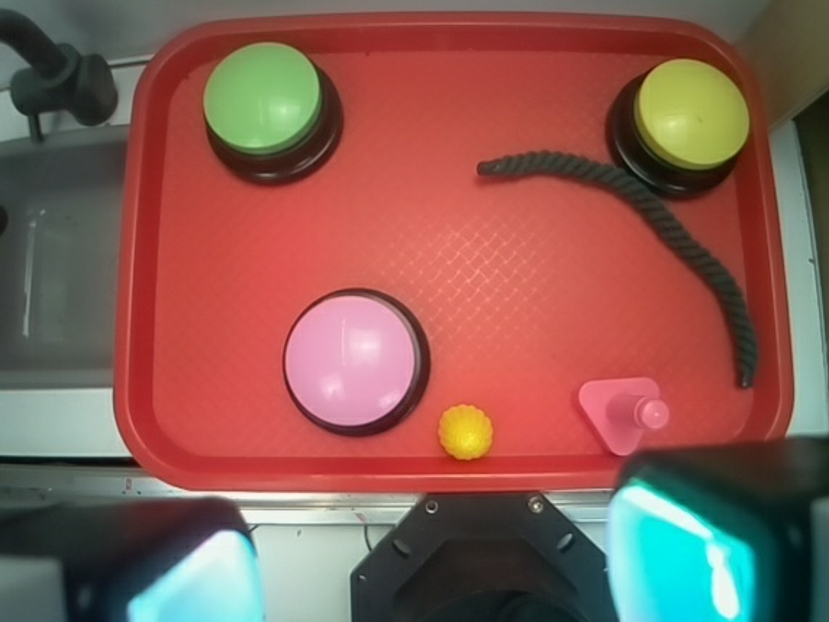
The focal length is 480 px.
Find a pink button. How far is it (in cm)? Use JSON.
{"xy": [351, 358], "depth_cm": 25.5}
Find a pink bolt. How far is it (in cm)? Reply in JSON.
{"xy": [626, 411], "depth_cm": 27.1}
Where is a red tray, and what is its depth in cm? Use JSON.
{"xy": [161, 289], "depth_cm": 29.1}
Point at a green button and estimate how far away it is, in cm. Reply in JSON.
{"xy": [263, 94], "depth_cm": 26.5}
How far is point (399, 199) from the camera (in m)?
0.297
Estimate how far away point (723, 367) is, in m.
0.292
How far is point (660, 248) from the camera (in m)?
0.297
